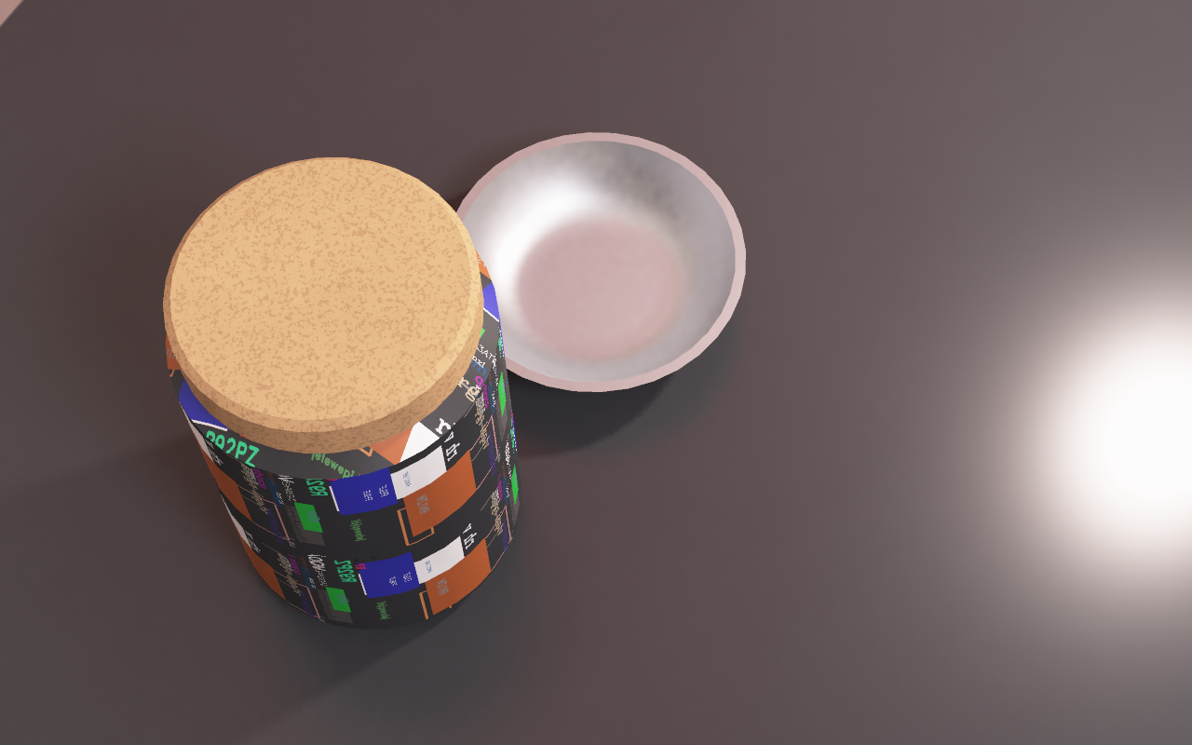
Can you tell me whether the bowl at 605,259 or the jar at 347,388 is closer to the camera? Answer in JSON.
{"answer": "jar"}
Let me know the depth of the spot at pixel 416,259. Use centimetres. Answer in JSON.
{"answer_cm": 47.3}
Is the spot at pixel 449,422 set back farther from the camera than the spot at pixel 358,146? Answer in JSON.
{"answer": false}
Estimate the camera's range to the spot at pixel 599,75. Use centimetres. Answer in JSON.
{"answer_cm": 64.5}
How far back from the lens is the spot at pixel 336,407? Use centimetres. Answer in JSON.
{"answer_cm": 45.6}
